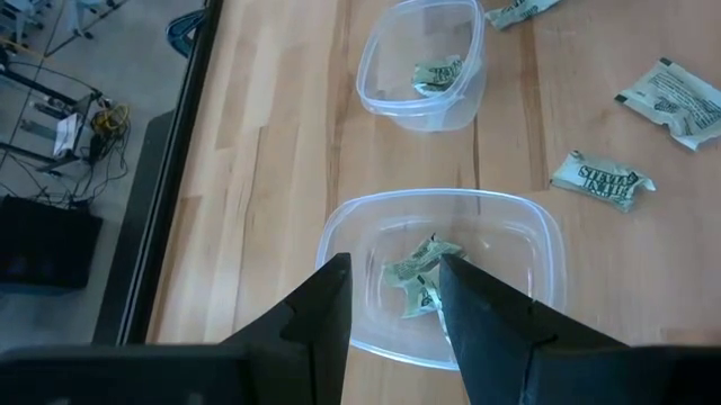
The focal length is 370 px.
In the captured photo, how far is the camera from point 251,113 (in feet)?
1.35

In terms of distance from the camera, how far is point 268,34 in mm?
439

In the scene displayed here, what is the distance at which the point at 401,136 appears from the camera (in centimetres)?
29.7

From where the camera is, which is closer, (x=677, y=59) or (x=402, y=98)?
(x=677, y=59)

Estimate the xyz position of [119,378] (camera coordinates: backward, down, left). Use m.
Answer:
(-0.035, 0.017, 0.024)

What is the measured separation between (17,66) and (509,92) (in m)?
4.27

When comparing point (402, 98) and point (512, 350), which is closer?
point (512, 350)

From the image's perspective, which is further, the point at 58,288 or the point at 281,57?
the point at 58,288

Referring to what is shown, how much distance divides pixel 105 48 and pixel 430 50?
3941mm

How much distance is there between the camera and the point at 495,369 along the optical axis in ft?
0.23

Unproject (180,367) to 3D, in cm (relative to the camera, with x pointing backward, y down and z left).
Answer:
(-3.5, 1.6, 1.8)

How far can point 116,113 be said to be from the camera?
8.800 ft

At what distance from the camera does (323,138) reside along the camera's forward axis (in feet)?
1.12

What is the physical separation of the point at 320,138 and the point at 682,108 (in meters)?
0.26

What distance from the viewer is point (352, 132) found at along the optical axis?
1.070 ft

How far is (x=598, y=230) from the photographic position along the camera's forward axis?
0.681 feet

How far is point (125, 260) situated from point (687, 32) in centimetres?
245.9
